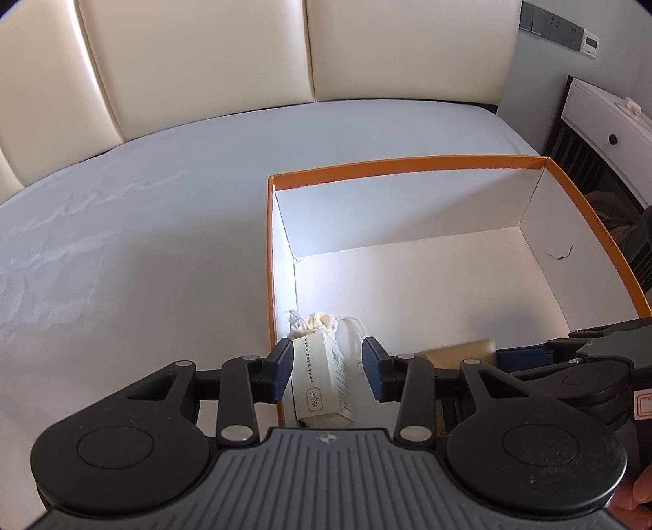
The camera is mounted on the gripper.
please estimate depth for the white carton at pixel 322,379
Roughly 7.3 in.
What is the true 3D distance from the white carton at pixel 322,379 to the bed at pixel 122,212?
Roughly 17.9 in.
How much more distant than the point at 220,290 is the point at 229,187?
I'd say 4.1 in.
